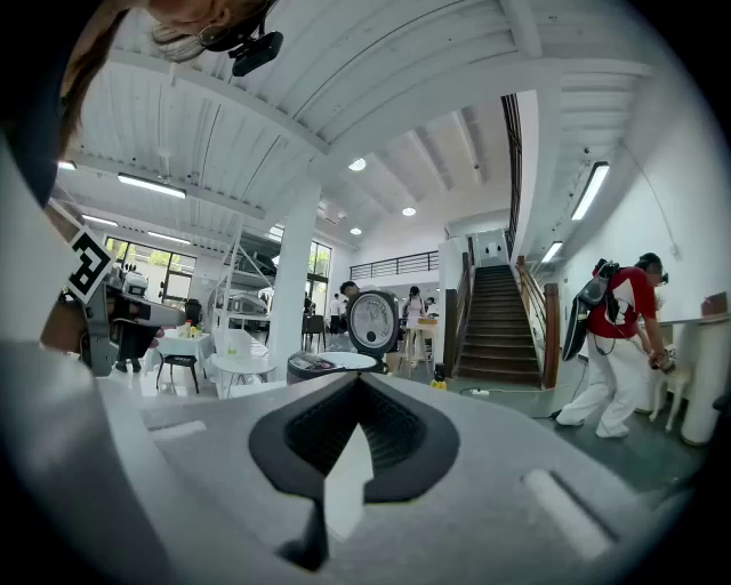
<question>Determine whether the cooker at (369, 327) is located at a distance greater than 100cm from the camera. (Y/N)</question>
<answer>N</answer>
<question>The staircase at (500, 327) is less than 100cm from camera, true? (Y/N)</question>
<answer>N</answer>
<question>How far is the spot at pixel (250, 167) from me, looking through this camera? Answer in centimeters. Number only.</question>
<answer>177.6</answer>
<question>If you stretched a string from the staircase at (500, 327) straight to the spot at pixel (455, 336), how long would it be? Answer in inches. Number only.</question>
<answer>49.0</answer>
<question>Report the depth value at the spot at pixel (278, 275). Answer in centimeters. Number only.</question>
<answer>158.2</answer>
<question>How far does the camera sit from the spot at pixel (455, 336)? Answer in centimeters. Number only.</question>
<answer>222.4</answer>
